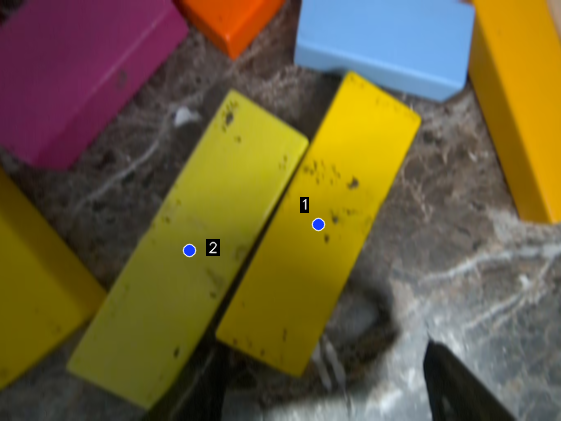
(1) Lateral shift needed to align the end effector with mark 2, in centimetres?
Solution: Probably 4.0cm left.
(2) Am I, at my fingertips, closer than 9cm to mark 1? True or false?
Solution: True
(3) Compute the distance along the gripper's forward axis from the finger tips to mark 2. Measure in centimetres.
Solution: 0.6cm along the approach axis.
